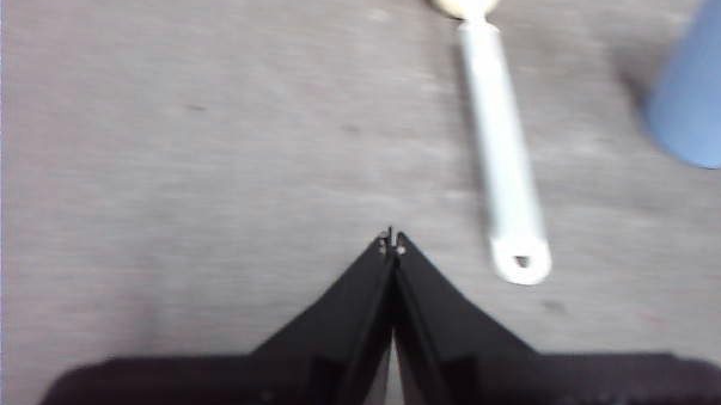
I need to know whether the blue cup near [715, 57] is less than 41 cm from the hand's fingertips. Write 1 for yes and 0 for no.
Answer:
1
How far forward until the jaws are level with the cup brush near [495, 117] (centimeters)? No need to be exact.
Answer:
14 cm
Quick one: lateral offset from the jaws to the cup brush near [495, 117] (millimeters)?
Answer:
52 mm to the right
